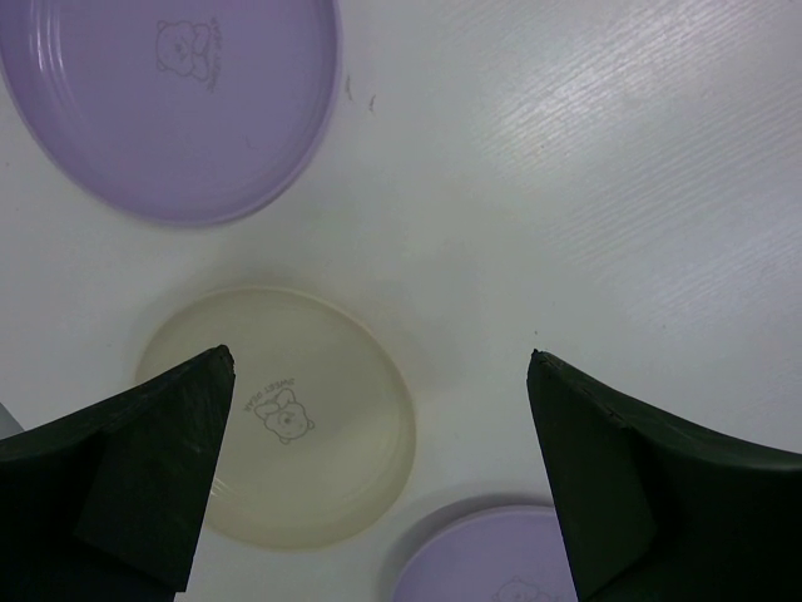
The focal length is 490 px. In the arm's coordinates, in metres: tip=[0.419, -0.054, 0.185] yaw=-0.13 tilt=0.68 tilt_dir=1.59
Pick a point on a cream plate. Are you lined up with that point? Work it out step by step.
Cream plate: pixel (287, 427)
Where the gripper would land if lowered straight down: (425, 278)
Error right in the image ≈ -0.098 m
Error up in the image ≈ -0.108 m
Image right, in the arm's axes = (cos(yaw), sin(yaw)) = (cos(-0.13), sin(-0.13)) = (0.992, -0.130)
Image up, in the arm's axes = (-sin(yaw), cos(yaw)) = (0.130, 0.992)
Move = error right × image right + error up × image up = -0.098 × (0.992, -0.130) + (-0.108) × (0.130, 0.992) = (-0.111, -0.094) m
Goal = tip + move = (0.419, -0.054) + (-0.111, -0.094) = (0.308, -0.148) m
Length of the move = √((-0.111)² + (-0.094)²) = 0.145 m
Lined up (within 0.02 m)? 0.145 ≥ 0.02, so no
